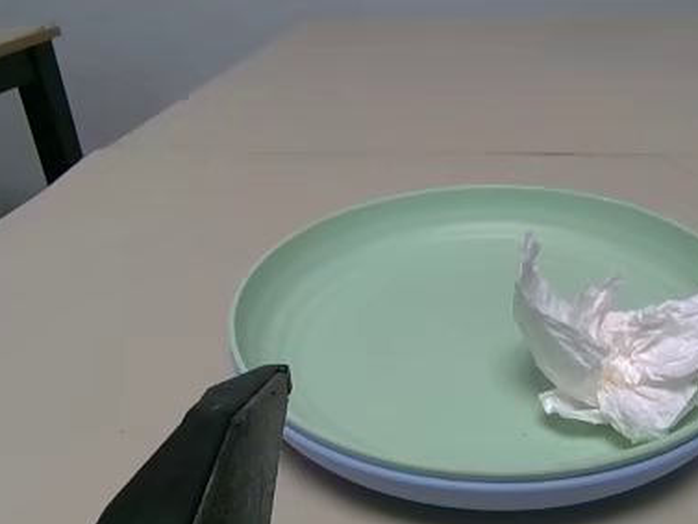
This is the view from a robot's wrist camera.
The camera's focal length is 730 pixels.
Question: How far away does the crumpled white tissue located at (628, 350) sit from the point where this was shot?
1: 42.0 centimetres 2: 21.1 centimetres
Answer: 2: 21.1 centimetres

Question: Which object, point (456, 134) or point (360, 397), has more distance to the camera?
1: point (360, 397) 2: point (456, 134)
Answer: 2: point (456, 134)

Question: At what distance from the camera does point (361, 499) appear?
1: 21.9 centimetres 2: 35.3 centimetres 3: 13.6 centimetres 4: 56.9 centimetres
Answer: 1: 21.9 centimetres

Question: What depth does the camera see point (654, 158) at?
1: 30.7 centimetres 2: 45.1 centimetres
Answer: 2: 45.1 centimetres

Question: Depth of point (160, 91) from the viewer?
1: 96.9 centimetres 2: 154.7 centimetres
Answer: 2: 154.7 centimetres

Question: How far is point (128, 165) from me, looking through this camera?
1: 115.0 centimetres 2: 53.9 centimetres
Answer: 2: 53.9 centimetres

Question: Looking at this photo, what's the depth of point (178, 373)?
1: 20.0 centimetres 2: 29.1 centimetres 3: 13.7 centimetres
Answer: 2: 29.1 centimetres

